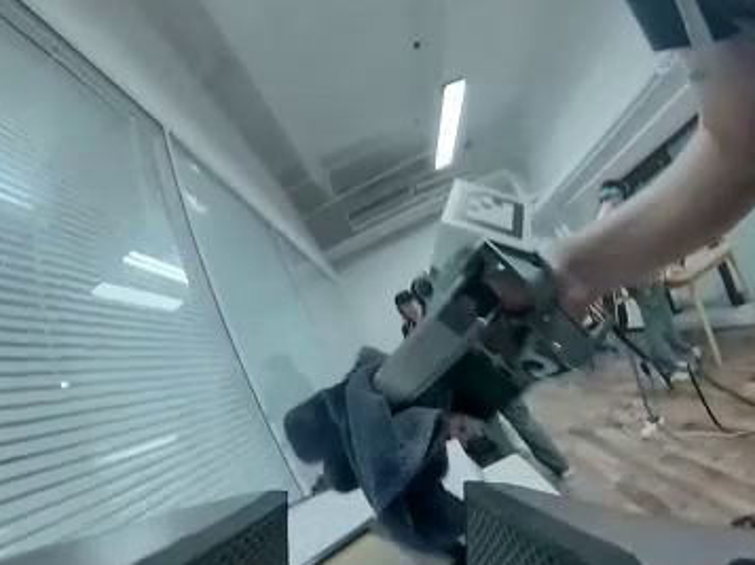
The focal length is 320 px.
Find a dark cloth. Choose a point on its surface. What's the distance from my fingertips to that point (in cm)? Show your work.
Where the fingertips would meet: at (391, 471), depth ≈ 11.0 cm
Dark cloth: at (388, 451), depth ≈ 17.5 cm
Ahead = object depth - fingertip depth = 17.5 - 11.0 = 6.5 cm
Right of the fingertips ≈ 0.3 cm
Down from the fingertips ≈ 1.9 cm
Distance = √(ahead² + right² + down²) = √(6.5² + 0.3² + 1.9²) = 6.8 cm
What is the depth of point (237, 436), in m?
0.761
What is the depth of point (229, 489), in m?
0.627
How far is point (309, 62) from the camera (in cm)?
183.0
